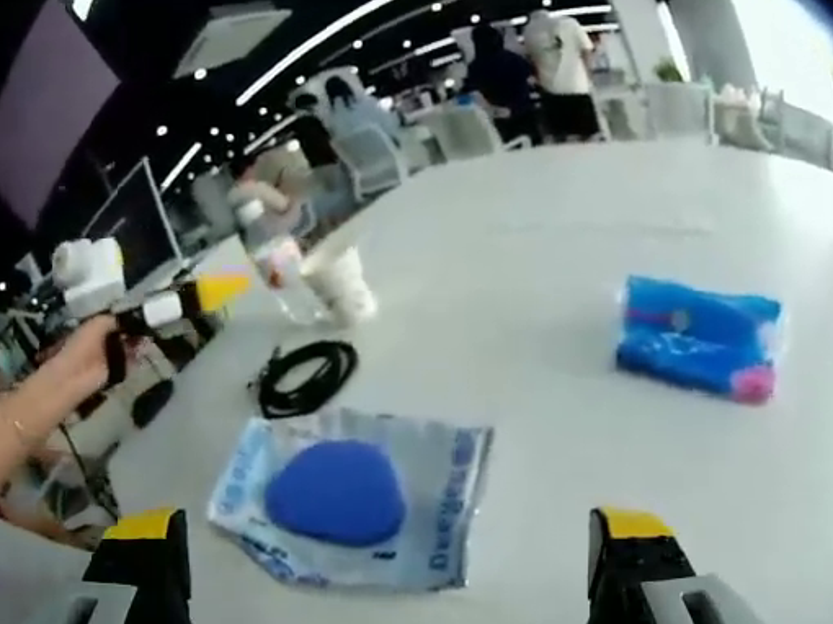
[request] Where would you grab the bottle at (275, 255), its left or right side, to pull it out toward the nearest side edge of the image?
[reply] left
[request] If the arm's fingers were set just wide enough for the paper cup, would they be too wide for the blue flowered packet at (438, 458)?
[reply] no
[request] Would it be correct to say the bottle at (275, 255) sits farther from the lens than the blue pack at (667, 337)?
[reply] yes
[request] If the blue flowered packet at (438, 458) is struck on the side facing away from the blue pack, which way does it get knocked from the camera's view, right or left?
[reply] right
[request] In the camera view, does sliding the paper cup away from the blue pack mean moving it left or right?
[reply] left
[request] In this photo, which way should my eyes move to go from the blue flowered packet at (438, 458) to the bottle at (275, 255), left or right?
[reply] left
